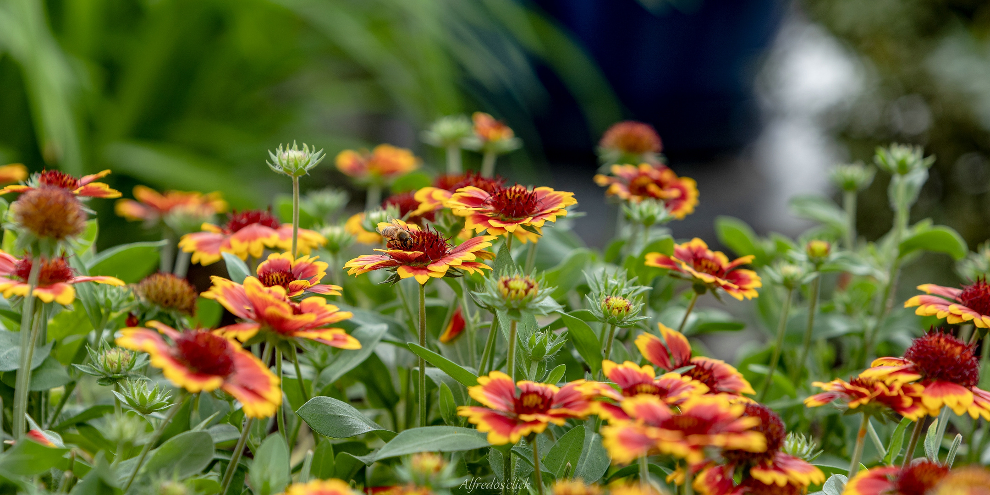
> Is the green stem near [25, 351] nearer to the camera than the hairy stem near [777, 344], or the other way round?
I'd say the green stem.
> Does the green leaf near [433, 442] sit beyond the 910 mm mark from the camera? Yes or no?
No.
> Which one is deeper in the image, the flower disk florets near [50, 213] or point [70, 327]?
Point [70, 327] is the farther one.
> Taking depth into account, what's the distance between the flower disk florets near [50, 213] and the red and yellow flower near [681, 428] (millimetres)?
Close to 272 mm.
